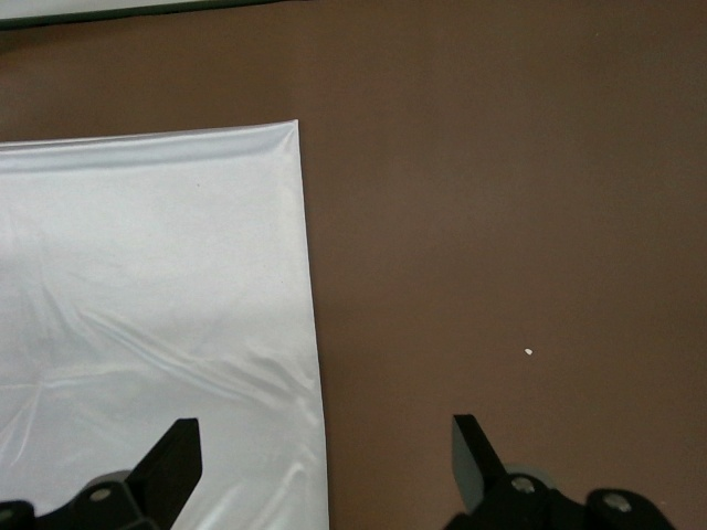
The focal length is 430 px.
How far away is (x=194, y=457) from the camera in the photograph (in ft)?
0.477

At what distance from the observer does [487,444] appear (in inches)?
4.98

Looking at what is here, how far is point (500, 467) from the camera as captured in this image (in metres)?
0.116

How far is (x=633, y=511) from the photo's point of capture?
0.301ft

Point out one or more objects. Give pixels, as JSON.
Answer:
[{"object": "cloth", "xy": [144, 276]}]

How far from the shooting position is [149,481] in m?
0.114

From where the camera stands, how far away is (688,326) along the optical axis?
0.497m
